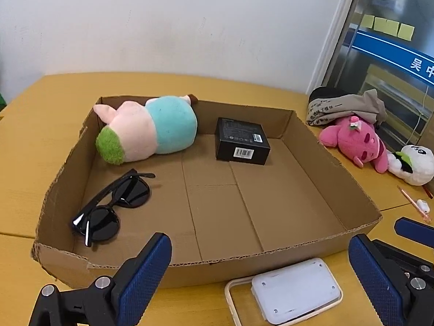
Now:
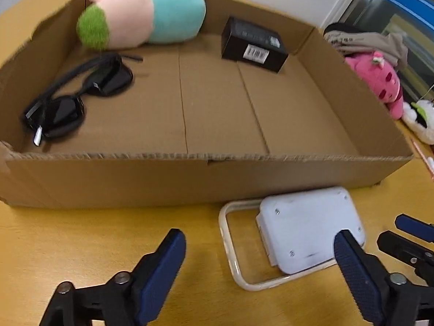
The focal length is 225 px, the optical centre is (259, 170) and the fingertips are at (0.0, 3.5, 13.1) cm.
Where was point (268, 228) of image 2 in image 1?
[258, 295]
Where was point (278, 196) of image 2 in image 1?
[265, 273]
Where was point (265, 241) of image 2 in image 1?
[258, 304]
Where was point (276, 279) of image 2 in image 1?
out of view
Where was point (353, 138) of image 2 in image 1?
[335, 210]
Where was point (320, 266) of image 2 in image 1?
[299, 318]
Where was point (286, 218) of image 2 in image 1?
[271, 287]
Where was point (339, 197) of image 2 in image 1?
[315, 266]
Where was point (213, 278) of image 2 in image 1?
out of view
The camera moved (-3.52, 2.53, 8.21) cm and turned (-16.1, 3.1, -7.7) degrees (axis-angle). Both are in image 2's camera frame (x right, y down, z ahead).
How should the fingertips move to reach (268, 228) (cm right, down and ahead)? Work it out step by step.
In image 1: (258, 295)
Lens distortion: too large to triangulate
Depth ≈ 16.7 cm
Right of the camera = (x − centre x) × depth ÷ focal length = (268 − 259) × 16.7 ÷ 225 = 0.7 cm
Down from the camera = (y − centre y) × depth ÷ focal length = (228 − 170) × 16.7 ÷ 225 = 4.3 cm
From the fingertips = (right, down, depth) − fingertips = (0.7, 4.3, 16.7) − (0.0, 3.5, 13.1) = (0.7, 0.8, 3.6) cm
If I closed now, would that point be between the fingertips? no
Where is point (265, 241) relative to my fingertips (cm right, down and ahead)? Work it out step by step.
In image 1: (258, 304)
Lens distortion: too large to triangulate
Depth ≈ 17.1 cm
Right of the camera ≈ 0.5 cm
Down from the camera ≈ 5.6 cm
From the fingertips = (right, down, depth) − fingertips = (0.5, 5.6, 17.1) − (0.0, 3.5, 13.1) = (0.5, 2.1, 4.0) cm
If I closed now, would that point be between the fingertips? no
